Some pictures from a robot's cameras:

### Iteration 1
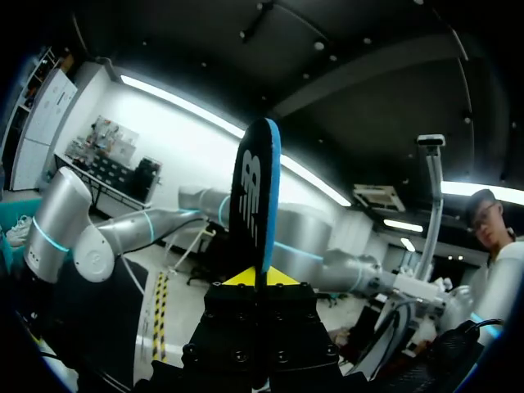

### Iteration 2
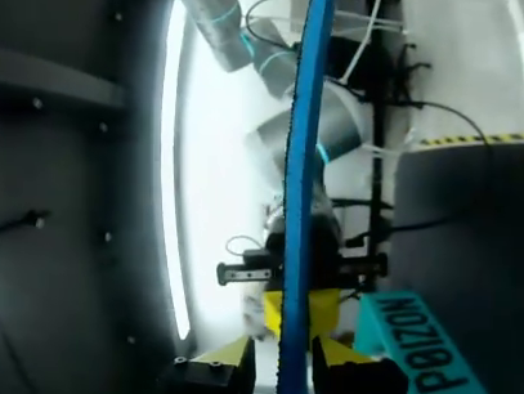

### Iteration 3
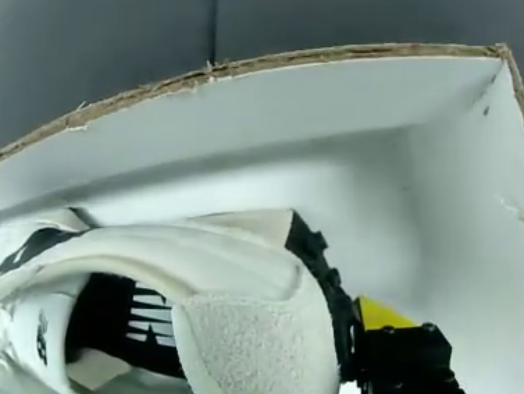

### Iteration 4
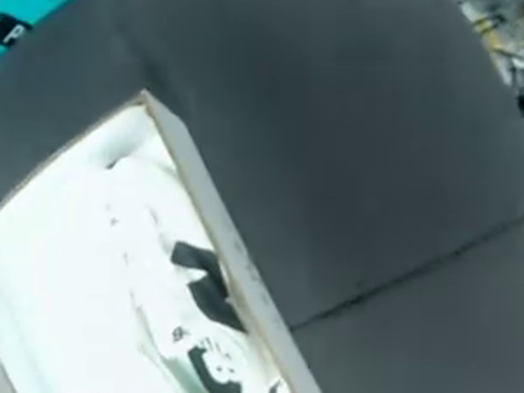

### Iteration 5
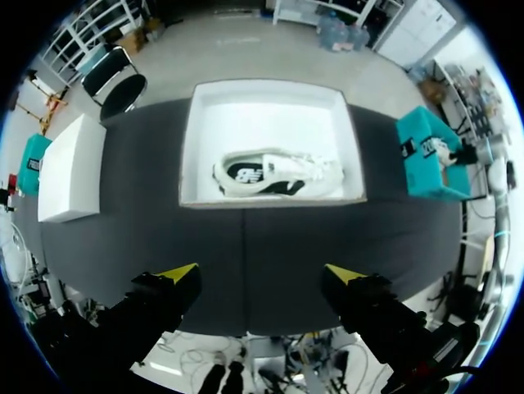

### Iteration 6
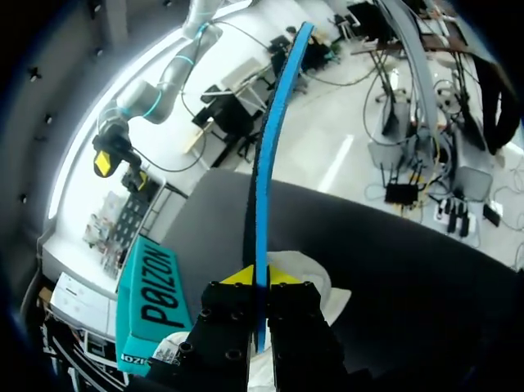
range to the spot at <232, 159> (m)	2.80
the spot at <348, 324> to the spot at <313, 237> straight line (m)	0.14
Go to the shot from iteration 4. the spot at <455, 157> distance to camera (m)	0.36
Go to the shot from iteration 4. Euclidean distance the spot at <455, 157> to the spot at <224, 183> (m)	0.25
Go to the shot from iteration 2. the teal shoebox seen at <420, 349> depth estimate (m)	0.39
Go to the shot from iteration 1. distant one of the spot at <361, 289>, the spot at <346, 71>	spot at <346, 71>
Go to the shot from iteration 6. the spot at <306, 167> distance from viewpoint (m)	1.55
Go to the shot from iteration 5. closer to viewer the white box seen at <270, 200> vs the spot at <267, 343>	white box seen at <270, 200>
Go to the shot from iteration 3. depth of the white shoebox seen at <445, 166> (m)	0.10
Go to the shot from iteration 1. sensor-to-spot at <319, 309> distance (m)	2.84
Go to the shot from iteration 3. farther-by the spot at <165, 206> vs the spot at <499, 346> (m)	0.10
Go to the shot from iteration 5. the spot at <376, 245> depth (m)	0.42
